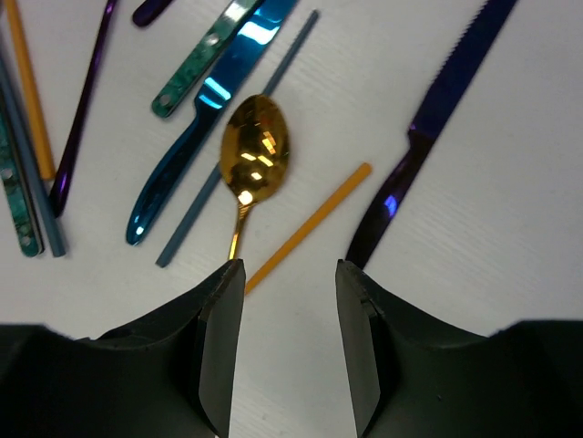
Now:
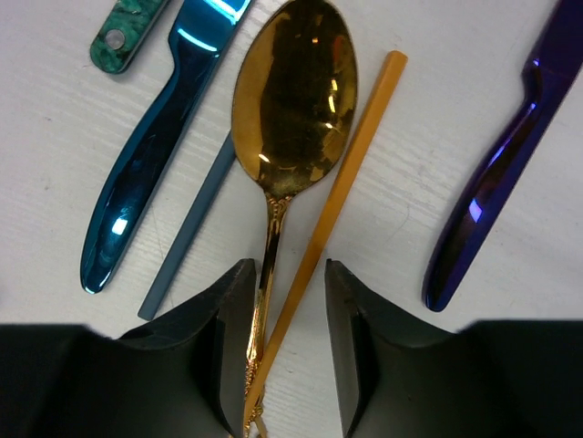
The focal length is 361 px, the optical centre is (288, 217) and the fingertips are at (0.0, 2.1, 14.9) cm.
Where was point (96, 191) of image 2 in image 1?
[142, 184]
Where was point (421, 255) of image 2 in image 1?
[345, 236]
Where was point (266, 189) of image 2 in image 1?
[237, 196]
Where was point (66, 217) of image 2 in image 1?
[123, 198]
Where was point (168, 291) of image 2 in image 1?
[176, 251]
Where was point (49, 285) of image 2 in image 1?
[106, 238]
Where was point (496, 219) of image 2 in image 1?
[394, 221]
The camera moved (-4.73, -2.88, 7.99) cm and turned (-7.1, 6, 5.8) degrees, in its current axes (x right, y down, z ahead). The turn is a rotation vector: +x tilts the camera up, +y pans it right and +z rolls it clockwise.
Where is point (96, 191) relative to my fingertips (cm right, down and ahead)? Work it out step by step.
Same point in image 1: (142, 184)
Lens distortion: small
With the camera's turn undone = (142, 184) rotated by (7.1, -6, -5.8) degrees = (88, 153)
Shift in y = 153 - 191 = -38 px
Pixels from centre = 153 - 217 = -64 px
Depth = (focal length * move down - pixels from centre * move ahead) / shift = (361 * (-2.88) - (-64) * 7.99) / (-38) = (-1039.68 - (-511.36)) / (-38) = -528.32 / (-38) = 13.9 cm
Right of the camera = (x - centre x) * depth / focal length = (96 - 288) * 13.9 / 361 = -7.4 cm
Down from the camera = (y - centre y) * depth / focal length = (191 - 217) * 13.9 / 361 = -1.0 cm
Offset = (right, down, depth) - fingertips = (-7.4, -1.0, 13.9) - (0.0, 2.1, 14.9) = (-7.4, -3.1, -1.0) cm
Between the fingers? no
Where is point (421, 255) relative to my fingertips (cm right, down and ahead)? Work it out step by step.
Same point in image 1: (345, 236)
Lens distortion: small
With the camera's turn undone = (345, 236) rotated by (7.1, -6, -5.8) degrees = (306, 187)
Shift in x = 306 - 421 = -115 px
Pixels from centre = 306 - 288 = 18 px
Depth = (focal length * move right - pixels from centre * move ahead) / shift = (361 * (-4.73) - 18 * 7.99) / (-115) = (-1707.53 - 143.82) / (-115) = -1851.35 / (-115) = 16.1 cm
Right of the camera = (x - centre x) * depth / focal length = (421 - 288) * 16.1 / 361 = 5.9 cm
Down from the camera = (y - centre y) * depth / focal length = (255 - 217) * 16.1 / 361 = 1.7 cm
Offset = (right, down, depth) - fingertips = (5.9, 1.7, 16.1) - (0.0, 2.1, 14.9) = (5.9, -0.4, 1.2) cm
Between the fingers? no
